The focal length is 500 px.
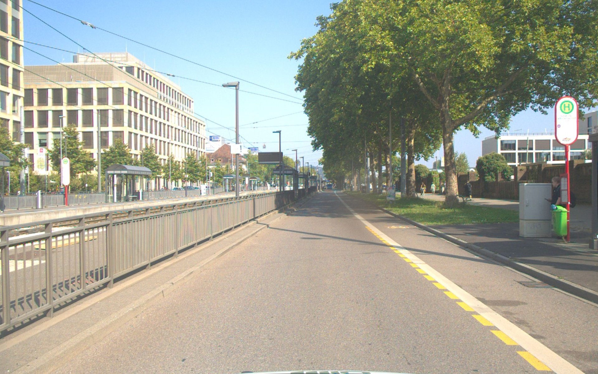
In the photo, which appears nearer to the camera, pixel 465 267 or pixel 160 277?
pixel 160 277

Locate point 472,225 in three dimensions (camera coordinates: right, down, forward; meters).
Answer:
(6.35, 1.49, 18.92)

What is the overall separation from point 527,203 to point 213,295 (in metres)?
10.4

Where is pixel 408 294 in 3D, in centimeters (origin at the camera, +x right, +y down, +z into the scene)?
(156, 157, 750)

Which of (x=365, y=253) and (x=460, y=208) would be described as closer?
(x=365, y=253)

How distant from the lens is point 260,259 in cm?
1089

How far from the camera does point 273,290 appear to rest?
7.59 metres

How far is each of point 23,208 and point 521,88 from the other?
29592mm

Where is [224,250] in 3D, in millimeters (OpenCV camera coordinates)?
(-1804, 1437, 11429)

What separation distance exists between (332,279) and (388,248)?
486 cm

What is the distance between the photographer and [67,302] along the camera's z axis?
547cm

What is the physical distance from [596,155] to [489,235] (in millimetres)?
5262

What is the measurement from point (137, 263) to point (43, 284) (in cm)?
242

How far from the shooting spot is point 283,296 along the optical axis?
284 inches

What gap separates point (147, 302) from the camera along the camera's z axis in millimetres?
6259

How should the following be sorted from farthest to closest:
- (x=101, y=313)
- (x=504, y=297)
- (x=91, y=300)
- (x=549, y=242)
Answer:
(x=549, y=242) → (x=504, y=297) → (x=91, y=300) → (x=101, y=313)

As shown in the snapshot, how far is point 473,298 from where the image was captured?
7.38 meters

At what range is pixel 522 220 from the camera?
1446 cm

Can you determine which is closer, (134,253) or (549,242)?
(134,253)

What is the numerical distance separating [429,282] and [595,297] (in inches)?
95.6

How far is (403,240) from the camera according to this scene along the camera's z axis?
15.4 metres

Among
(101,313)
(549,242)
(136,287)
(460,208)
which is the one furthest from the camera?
(460,208)

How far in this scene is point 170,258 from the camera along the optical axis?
9406mm
